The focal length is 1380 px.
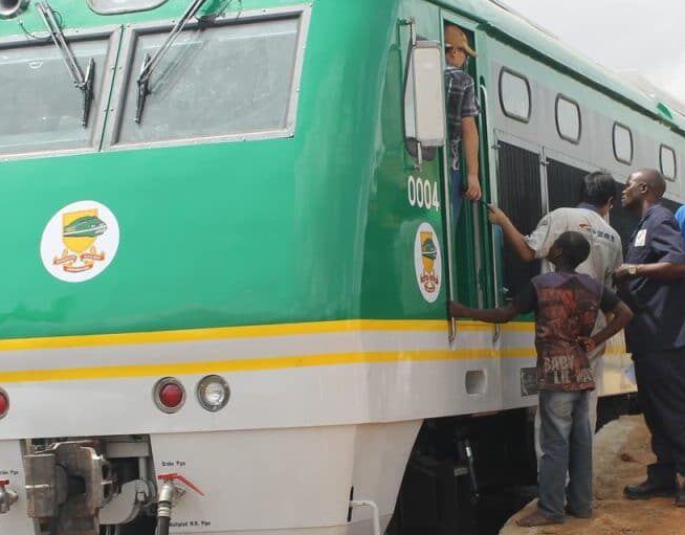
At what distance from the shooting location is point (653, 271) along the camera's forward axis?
7.76 m

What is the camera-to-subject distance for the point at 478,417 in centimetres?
789

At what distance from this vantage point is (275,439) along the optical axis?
5847mm

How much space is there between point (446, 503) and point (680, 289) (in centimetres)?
190

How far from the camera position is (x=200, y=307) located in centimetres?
587

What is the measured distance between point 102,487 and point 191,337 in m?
0.77

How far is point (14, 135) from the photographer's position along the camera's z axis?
651 cm

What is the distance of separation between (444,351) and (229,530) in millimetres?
1442

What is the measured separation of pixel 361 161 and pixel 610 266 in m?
2.63

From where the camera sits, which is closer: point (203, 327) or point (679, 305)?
point (203, 327)

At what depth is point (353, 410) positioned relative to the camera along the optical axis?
19.2ft

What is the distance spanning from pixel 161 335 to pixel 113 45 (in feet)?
5.01

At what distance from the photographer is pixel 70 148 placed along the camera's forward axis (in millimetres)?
6345

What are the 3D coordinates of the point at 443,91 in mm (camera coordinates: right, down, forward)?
(484, -844, 6617)

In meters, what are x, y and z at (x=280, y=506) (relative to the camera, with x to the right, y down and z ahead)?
(-0.27, 1.03, 5.93)

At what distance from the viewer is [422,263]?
259 inches

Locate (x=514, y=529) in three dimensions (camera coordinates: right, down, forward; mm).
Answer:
(907, 1380, 7319)

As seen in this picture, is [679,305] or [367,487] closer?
[367,487]

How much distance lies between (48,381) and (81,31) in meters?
1.75

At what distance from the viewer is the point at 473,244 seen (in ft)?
24.2
